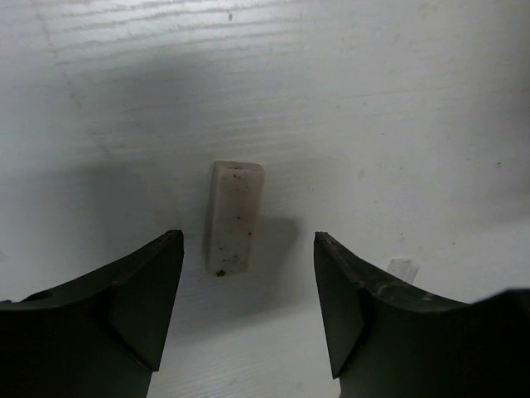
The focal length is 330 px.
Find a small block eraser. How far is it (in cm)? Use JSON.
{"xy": [238, 182], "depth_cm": 13.5}
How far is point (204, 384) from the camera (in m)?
0.20
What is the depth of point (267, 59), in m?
0.13
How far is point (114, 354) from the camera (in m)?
0.08
